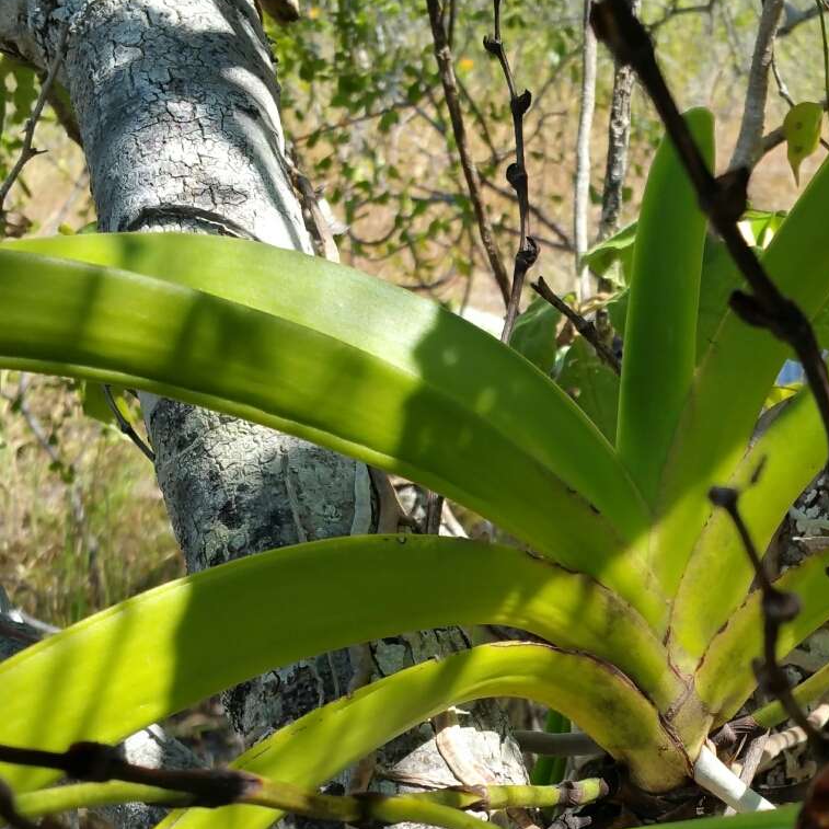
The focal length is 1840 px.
* **the strap-shaped green leaf seen at 376,336 z distance from camera:** 561 mm
